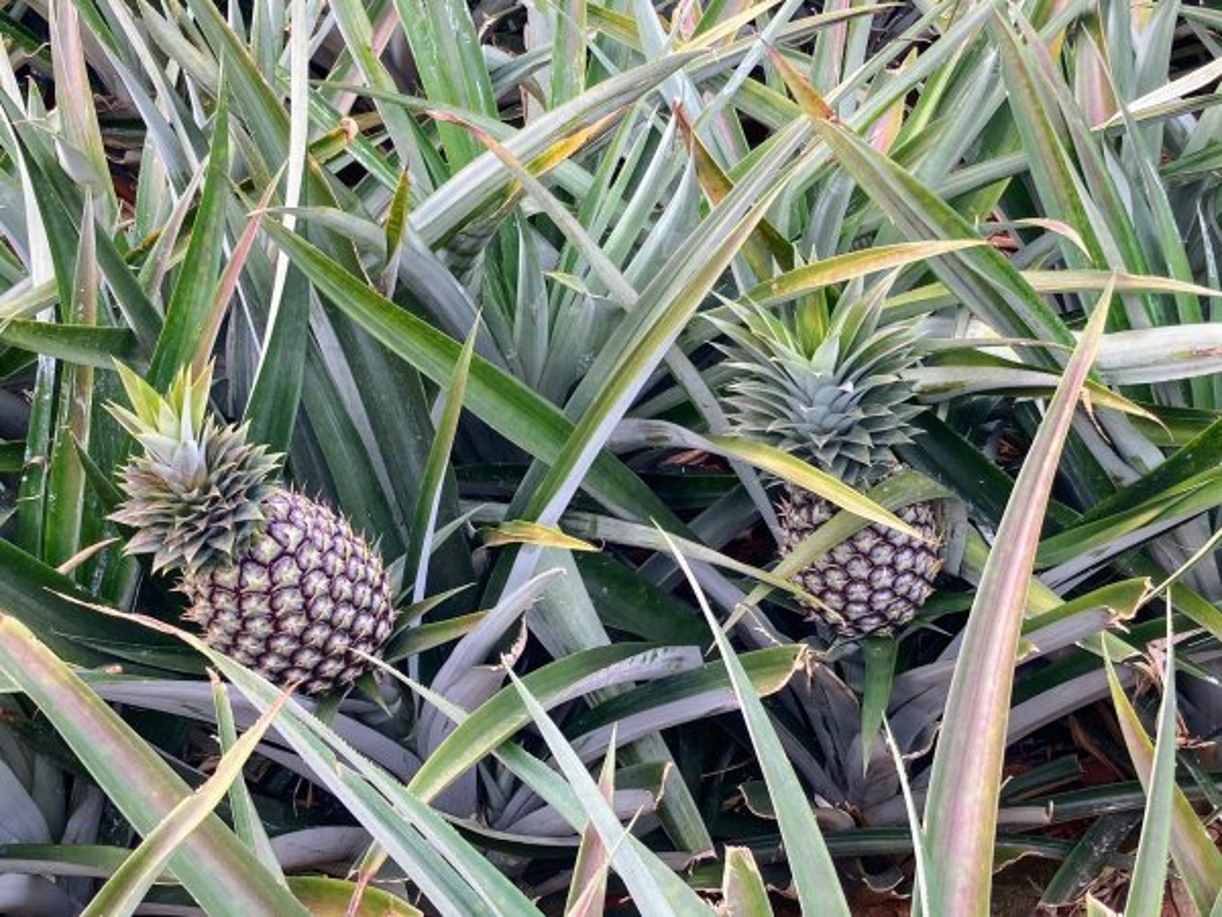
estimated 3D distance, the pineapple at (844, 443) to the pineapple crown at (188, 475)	0.5 meters
